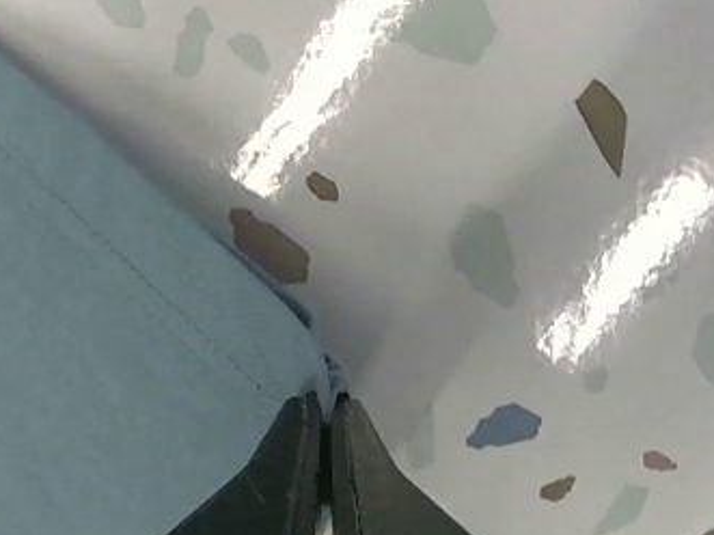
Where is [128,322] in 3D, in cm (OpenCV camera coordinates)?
(-5.0, 1.2, 18.5)

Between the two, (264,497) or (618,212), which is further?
(618,212)

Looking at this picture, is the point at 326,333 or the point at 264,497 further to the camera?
the point at 326,333

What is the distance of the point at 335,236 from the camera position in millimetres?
178

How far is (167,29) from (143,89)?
13mm

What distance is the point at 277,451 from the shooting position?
4.45 inches

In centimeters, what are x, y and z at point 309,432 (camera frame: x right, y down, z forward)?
(-0.7, 2.4, 12.3)

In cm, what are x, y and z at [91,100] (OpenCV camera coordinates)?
(-5.6, -3.5, 17.9)

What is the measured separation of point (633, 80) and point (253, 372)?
97mm

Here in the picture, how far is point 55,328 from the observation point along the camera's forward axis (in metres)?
0.187

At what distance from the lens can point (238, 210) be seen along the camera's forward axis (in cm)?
18.0

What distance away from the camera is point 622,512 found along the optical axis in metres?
0.180

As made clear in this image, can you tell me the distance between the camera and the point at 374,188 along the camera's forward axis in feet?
0.576

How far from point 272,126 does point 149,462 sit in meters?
0.081

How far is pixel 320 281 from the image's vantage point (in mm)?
180

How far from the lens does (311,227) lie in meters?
0.178

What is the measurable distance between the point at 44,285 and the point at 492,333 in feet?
0.322

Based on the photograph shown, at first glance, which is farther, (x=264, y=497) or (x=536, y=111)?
(x=536, y=111)

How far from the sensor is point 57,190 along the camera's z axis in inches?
7.14

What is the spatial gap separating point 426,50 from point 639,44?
0.133ft

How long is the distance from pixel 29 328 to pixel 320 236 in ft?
0.228
